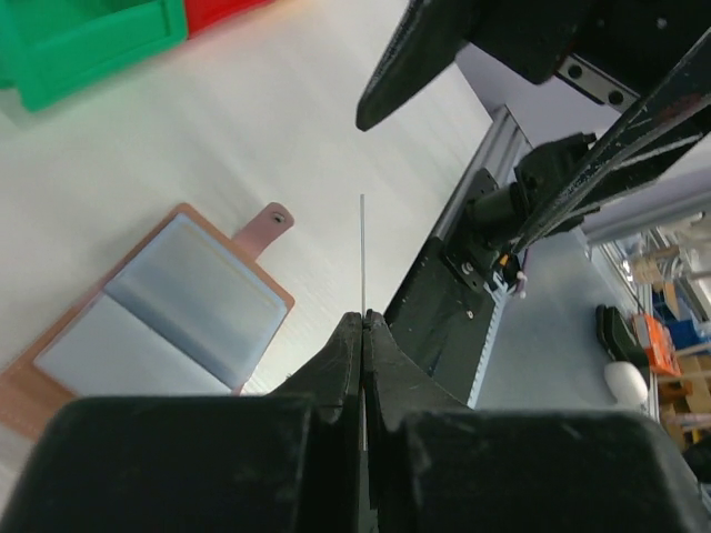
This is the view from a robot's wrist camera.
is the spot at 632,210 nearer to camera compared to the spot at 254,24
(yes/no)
No.
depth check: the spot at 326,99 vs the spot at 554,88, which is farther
The spot at 554,88 is the farther one.
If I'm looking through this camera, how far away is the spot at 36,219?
Estimated at 227 mm.
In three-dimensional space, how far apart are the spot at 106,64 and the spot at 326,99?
~213 mm
